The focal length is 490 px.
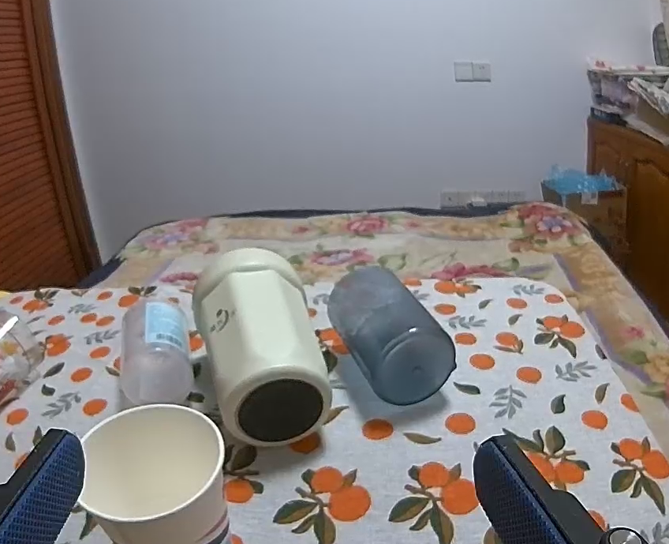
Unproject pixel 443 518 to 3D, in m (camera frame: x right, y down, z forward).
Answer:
(0.063, 0.134, 0.239)

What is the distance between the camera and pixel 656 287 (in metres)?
1.535

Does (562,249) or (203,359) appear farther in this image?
(562,249)

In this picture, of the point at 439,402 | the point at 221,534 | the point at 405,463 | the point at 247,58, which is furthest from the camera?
the point at 247,58

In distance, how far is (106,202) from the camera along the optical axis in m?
2.304

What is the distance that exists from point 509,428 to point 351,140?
1988mm

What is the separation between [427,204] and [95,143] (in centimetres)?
166.8

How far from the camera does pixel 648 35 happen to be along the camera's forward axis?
1.837m

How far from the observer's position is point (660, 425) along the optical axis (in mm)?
597

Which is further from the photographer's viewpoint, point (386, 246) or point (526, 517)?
point (386, 246)

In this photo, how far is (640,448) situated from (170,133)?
2264mm

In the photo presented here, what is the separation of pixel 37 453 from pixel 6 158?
125.6cm

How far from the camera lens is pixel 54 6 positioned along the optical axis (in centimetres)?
185.5

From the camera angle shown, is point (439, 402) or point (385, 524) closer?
point (385, 524)

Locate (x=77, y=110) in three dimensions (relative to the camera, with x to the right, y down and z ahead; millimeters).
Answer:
(-1259, -829, 2096)

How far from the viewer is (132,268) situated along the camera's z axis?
3.958ft

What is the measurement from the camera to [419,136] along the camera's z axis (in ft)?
7.029

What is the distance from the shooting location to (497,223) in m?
1.403

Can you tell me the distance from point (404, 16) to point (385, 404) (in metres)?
2.016

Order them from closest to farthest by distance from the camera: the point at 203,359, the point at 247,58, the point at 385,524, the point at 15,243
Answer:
1. the point at 385,524
2. the point at 203,359
3. the point at 15,243
4. the point at 247,58

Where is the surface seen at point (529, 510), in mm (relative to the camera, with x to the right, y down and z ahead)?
(39, 45, 80)

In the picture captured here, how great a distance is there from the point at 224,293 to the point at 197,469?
0.147 m

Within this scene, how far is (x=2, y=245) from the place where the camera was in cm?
100.3
